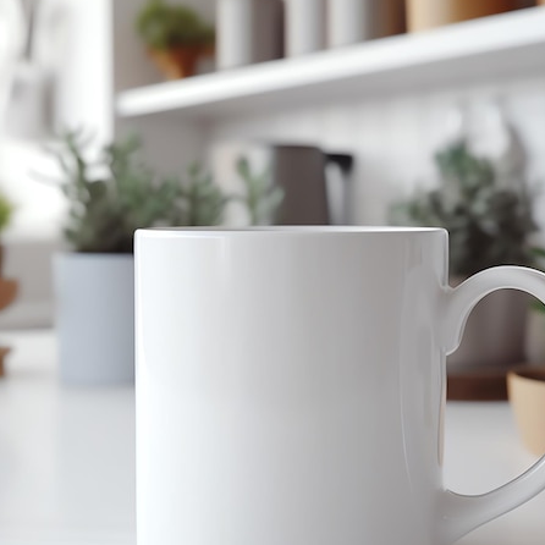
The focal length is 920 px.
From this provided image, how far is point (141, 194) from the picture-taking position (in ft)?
2.88

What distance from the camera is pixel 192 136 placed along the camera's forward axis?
1626 millimetres

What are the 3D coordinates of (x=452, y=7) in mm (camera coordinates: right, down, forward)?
(195, -286, 998)

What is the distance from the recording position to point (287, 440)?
0.32 metres

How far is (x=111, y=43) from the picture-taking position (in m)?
1.55

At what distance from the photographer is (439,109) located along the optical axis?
125 cm

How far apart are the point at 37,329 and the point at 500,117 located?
86 centimetres

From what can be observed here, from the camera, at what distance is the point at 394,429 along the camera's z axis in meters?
0.33

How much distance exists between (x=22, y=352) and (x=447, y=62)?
0.61 m

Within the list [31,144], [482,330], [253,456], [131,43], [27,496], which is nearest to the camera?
[253,456]

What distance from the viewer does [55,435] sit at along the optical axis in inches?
26.3

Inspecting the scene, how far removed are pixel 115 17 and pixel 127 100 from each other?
0.54ft

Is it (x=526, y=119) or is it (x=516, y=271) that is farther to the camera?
(x=526, y=119)

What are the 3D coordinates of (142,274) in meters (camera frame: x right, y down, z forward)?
(-0.05, 0.00, 0.35)

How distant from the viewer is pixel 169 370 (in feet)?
1.12

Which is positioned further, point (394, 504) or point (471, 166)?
point (471, 166)

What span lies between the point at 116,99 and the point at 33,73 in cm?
33

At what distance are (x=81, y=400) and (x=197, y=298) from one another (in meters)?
0.50

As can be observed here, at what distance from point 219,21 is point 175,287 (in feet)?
3.61

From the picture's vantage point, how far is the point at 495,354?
2.74 feet

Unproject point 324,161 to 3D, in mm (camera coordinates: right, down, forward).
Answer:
(68, -145, 1210)

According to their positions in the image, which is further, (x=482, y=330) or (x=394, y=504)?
(x=482, y=330)

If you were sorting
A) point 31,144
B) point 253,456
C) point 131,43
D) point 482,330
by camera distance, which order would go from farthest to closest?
point 31,144 > point 131,43 > point 482,330 > point 253,456
